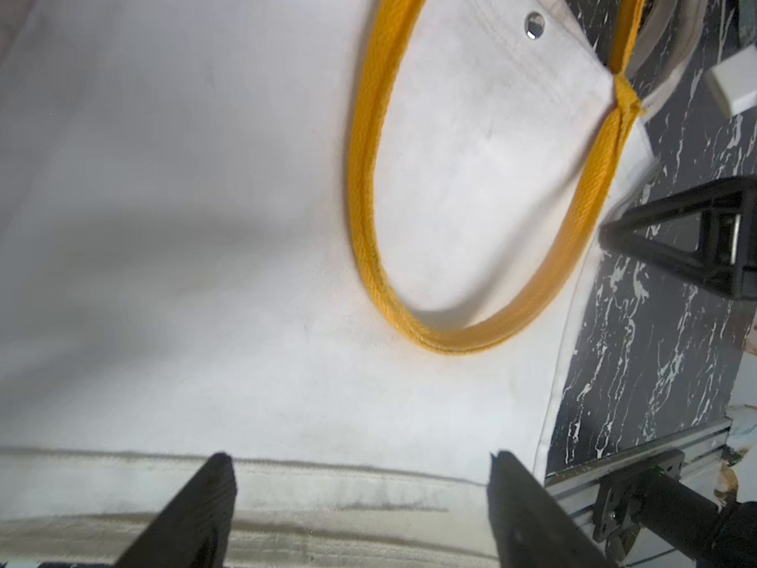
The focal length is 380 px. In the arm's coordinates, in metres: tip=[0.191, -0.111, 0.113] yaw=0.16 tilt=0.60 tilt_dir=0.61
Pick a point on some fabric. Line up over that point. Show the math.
Fabric: pixel (173, 129)
Spot straight below the gripper: (273, 357)
Gap right in the image ≈ -0.026 m
Gap up in the image ≈ 0.082 m
Image right, in the arm's axes = (cos(yaw), sin(yaw)) = (cos(0.16), sin(0.16)) = (0.987, 0.159)
Image up, in the arm's axes = (-sin(yaw), cos(yaw)) = (-0.159, 0.987)
Move = gap right × image right + gap up × image up = -0.026 × (0.987, 0.159) + 0.082 × (-0.159, 0.987) = (-0.039, 0.077) m
Target = tip + move = (0.191, -0.111) + (-0.039, 0.077) = (0.152, -0.034) m
Distance to move = √((-0.039)² + 0.077²) = 0.086 m
Lined up before moving (within 0.02 m)? 0.086 ≥ 0.02, so no
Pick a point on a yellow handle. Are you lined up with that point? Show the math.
Yellow handle: pixel (373, 93)
Spot straight below the gripper: (273, 357)
Gap right in the image ≈ 0.043 m
Gap up in the image ≈ 0.095 m
Image right, in the arm's axes = (cos(yaw), sin(yaw)) = (cos(0.16), sin(0.16)) = (0.987, 0.159)
Image up, in the arm's axes = (-sin(yaw), cos(yaw)) = (-0.159, 0.987)
Move = gap right × image right + gap up × image up = 0.043 × (0.987, 0.159) + 0.095 × (-0.159, 0.987) = (0.027, 0.101) m
Target = tip + move = (0.191, -0.111) + (0.027, 0.101) = (0.218, -0.010) m
Distance to move = √(0.027² + 0.101²) = 0.105 m
Lined up (within 0.02 m)? 0.105 ≥ 0.02, so no
